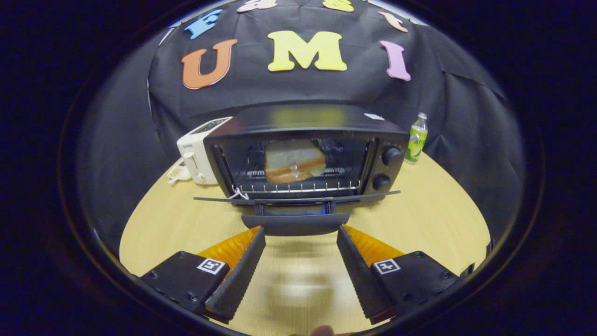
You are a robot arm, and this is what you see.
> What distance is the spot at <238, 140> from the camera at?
20.0 centimeters
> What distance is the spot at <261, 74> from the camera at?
49.5 centimeters
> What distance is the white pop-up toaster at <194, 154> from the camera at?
30.2 centimeters
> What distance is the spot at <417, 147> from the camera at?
39.2 centimeters
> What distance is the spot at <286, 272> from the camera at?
19.4 centimeters
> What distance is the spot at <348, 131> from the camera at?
19.8 centimeters
